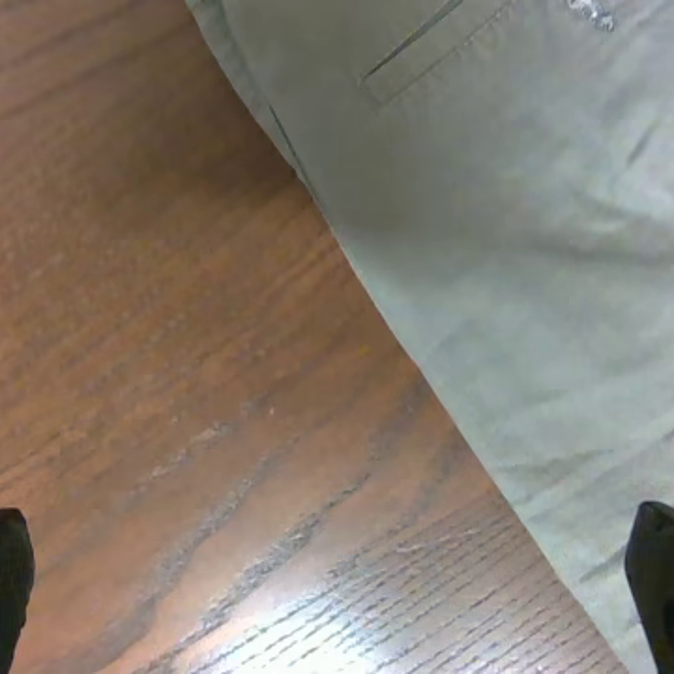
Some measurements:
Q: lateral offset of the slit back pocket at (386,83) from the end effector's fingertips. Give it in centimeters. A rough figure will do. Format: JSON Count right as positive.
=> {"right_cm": 2}
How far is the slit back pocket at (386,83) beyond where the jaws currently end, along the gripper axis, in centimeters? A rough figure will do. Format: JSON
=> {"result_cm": 13}
